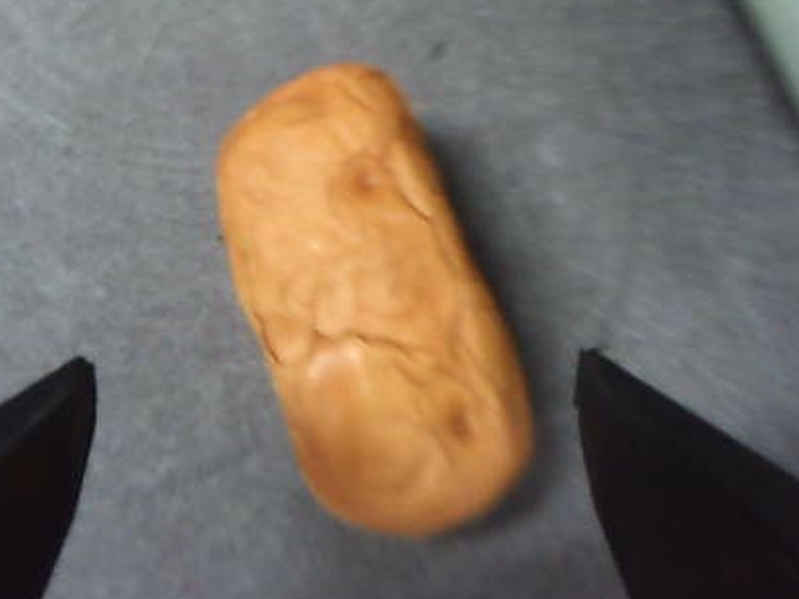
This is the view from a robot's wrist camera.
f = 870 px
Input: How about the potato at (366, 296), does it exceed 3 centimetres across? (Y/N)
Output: Y.
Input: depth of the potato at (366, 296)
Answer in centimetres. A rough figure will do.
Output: Approx. 16 centimetres.
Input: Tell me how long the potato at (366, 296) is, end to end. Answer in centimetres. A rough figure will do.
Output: Approx. 9 centimetres.
